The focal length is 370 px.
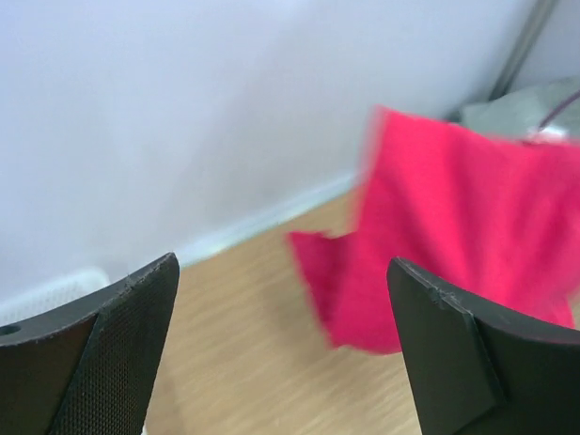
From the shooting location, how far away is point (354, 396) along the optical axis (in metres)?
0.565

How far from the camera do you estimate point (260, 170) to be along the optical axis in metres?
0.668

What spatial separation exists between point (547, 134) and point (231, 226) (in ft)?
1.763

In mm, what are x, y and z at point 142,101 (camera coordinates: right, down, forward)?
(-185, -145, 464)

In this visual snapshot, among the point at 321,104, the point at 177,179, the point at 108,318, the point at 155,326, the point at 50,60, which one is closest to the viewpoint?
the point at 108,318

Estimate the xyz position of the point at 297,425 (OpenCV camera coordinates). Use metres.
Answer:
(0.011, 0.308, 0.543)

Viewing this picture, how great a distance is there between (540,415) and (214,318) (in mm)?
620

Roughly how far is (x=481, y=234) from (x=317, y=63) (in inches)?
15.42

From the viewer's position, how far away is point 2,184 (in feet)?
1.471

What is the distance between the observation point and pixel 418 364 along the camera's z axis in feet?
0.379

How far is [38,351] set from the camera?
0.065m

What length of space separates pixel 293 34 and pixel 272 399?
1.758 ft

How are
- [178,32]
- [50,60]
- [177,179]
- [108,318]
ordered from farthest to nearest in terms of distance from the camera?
1. [177,179]
2. [178,32]
3. [50,60]
4. [108,318]

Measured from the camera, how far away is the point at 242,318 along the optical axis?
0.641m

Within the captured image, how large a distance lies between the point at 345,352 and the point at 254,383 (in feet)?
0.507

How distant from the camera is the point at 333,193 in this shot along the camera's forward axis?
2.642 ft

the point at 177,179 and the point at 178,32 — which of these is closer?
the point at 178,32

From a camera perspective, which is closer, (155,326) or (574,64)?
(155,326)

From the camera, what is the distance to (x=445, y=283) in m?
0.112

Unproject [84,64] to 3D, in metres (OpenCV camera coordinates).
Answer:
(-0.224, -0.167, 0.400)

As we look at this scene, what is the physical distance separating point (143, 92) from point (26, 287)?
36.9cm

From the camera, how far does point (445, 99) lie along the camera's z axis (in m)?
0.805

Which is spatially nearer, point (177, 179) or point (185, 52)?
point (185, 52)
